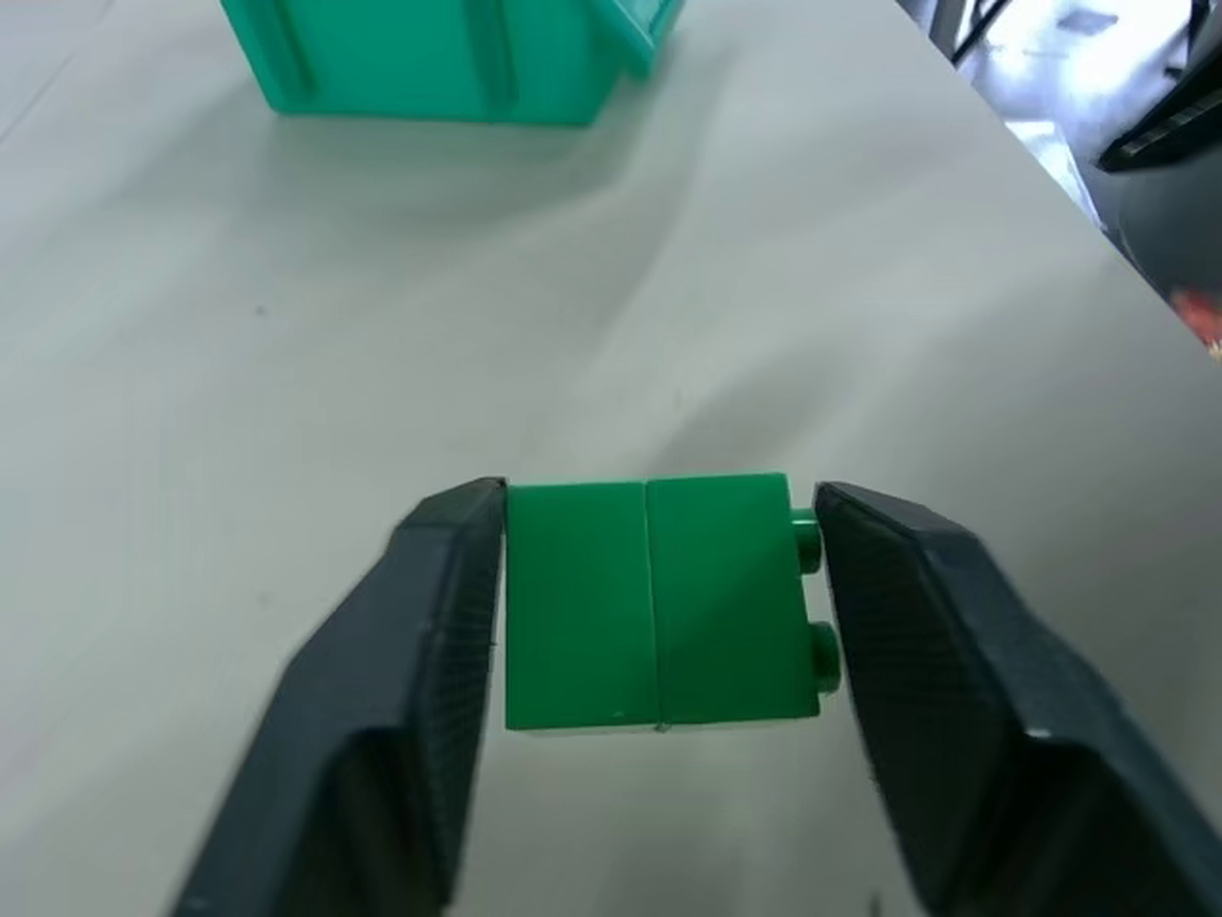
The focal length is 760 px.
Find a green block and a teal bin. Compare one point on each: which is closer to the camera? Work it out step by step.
Green block: pixel (579, 610), depth ≈ 9.6 cm
Teal bin: pixel (531, 62), depth ≈ 27.8 cm
Depths: 9.6 < 27.8
Closer: green block
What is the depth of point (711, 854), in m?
0.100
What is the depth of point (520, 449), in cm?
19.0
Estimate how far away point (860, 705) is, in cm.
8.6
